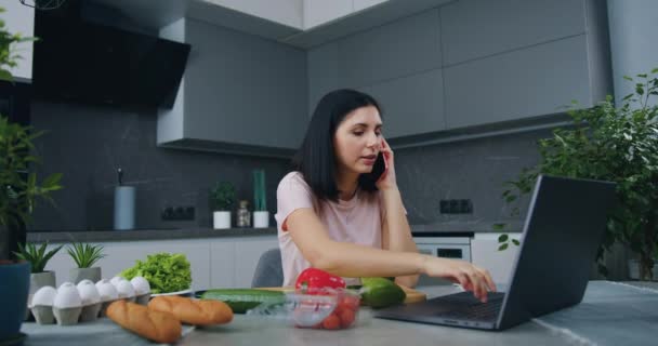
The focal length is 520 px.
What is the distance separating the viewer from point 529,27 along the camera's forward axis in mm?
2803

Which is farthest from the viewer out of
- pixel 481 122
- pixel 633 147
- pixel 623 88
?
pixel 481 122

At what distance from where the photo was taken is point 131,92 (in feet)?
10.2

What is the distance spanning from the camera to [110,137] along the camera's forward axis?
10.5 ft

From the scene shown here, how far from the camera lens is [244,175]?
384 centimetres

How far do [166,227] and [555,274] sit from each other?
2950 mm

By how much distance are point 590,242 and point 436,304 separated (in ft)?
0.96

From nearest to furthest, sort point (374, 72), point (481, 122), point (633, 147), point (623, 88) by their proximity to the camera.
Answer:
point (633, 147)
point (623, 88)
point (481, 122)
point (374, 72)

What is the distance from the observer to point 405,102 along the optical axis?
337 centimetres

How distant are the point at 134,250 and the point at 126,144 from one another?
0.99 meters

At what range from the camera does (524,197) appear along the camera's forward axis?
312 centimetres

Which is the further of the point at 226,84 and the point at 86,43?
the point at 226,84

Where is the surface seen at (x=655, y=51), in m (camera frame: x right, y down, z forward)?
(1.45, -0.54, 2.30)

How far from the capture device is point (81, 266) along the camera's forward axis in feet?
3.29

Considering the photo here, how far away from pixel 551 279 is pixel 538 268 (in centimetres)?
8

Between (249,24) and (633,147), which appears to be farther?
(249,24)

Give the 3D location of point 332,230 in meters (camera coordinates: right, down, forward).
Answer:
(0.01, 0.19, 1.67)

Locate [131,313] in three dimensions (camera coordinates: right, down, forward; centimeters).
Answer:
(-26, 19, 69)

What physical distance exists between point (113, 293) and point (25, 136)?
1.02 feet

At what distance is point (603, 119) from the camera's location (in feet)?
5.30

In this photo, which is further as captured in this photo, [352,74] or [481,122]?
[352,74]

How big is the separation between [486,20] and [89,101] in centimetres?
238

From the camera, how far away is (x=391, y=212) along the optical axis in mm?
1643
